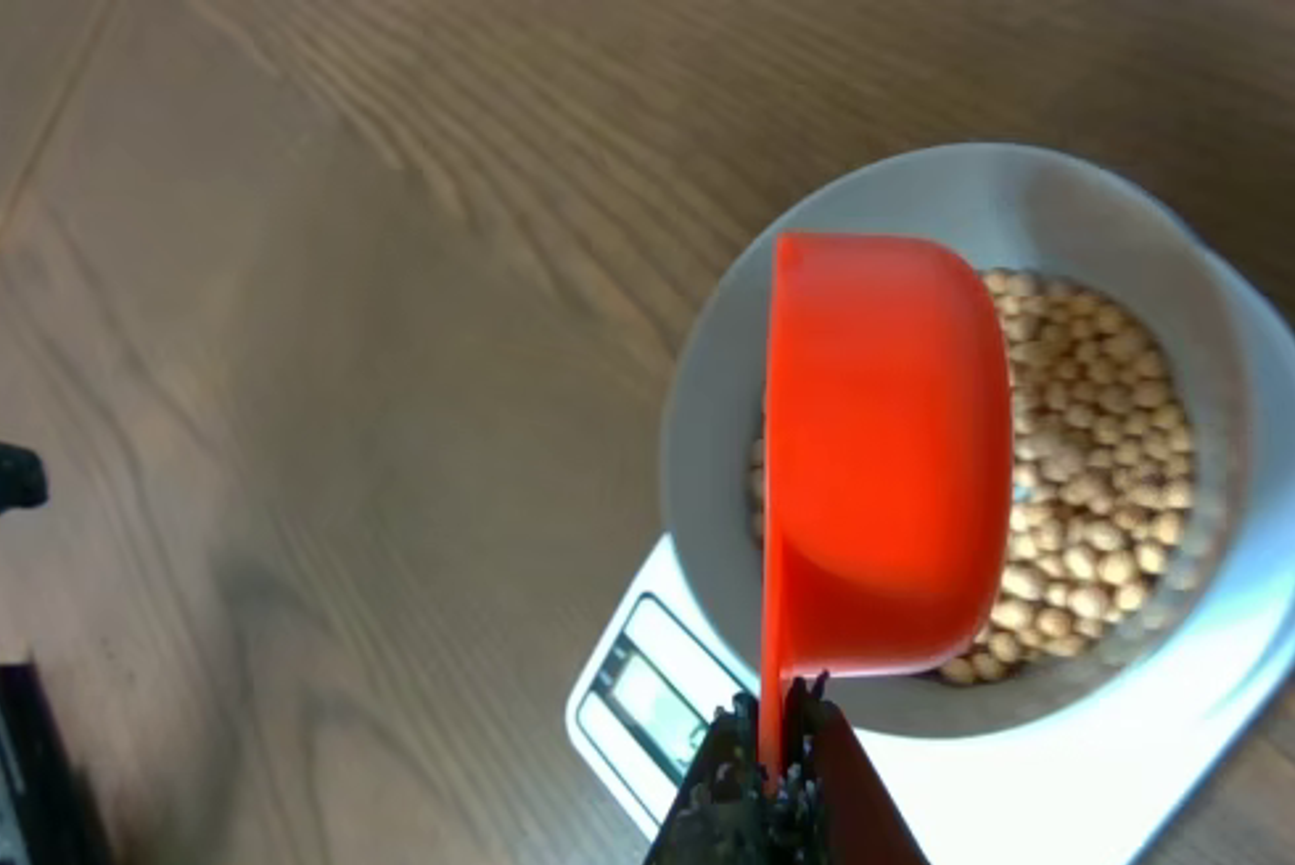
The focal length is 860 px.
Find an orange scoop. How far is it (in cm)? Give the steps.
Position in the image: (886, 358)
Edge pixels: (883, 673), (893, 239)
Size in pixels = sqrt((893 - 883)^2 + (673 - 239)^2) = 434 px
Real size: about 5.4 cm
Depth = focal length * real size / size in pixels = 860 * 5.4 / 434 = 10.7 cm
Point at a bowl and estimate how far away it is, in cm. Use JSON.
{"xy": [1021, 207], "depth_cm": 18.0}
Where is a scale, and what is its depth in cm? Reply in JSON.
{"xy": [1039, 802], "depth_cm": 20.1}
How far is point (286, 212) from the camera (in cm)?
46.4
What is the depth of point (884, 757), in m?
0.222
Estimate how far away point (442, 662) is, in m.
0.342
